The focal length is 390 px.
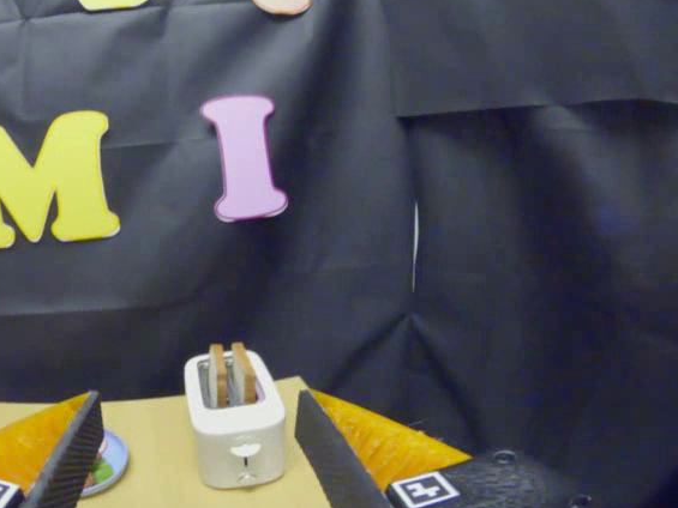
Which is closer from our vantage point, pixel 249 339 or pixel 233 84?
pixel 233 84

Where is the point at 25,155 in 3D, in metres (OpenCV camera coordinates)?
(-0.574, -0.218, 0.528)

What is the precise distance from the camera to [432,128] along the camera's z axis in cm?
85.2

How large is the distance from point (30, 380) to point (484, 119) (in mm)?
1132

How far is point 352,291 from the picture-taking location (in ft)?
2.96

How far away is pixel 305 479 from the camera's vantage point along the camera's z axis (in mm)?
468

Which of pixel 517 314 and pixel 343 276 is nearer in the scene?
pixel 517 314

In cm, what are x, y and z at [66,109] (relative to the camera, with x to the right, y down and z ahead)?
(-49.8, -32.4, 55.3)

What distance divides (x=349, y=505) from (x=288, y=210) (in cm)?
76.3

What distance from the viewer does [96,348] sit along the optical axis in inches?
25.20

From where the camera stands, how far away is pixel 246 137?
29.07 inches

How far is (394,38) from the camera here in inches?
32.11

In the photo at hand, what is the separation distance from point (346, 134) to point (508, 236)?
433mm

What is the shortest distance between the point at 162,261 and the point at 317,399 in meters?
0.64

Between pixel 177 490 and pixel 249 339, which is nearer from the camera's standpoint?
pixel 177 490

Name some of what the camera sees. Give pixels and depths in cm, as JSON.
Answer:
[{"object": "white toaster", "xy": [237, 423], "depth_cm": 39.5}, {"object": "small patterned plate", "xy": [111, 464], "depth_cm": 41.5}]

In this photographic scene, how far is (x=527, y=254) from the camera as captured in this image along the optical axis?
70.5 centimetres

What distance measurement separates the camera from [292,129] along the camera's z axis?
0.77 m
